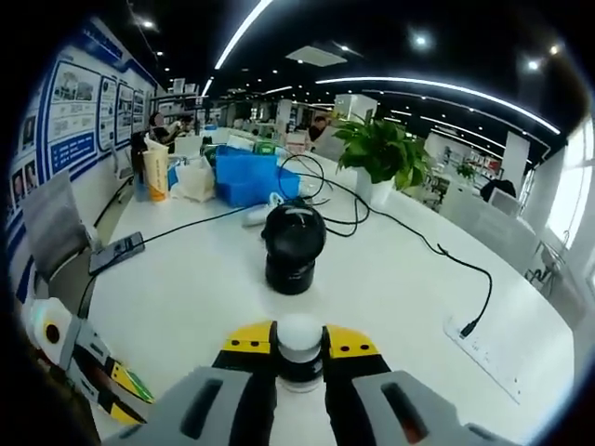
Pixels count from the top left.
How far away does the scanner seen at (293, 246) sit from the point where this was shot in m? Answer: 0.266 m.
How far away does the medicine bottle seen at (299, 351) sit from the point where this was shot in m? Answer: 0.083 m.
How far away does the point at (345, 100) sit from the point where this was shot in m? Answer: 4.165 m.
How far away does the point at (153, 154) sit from the point where this was shot in m? Answer: 0.403 m.
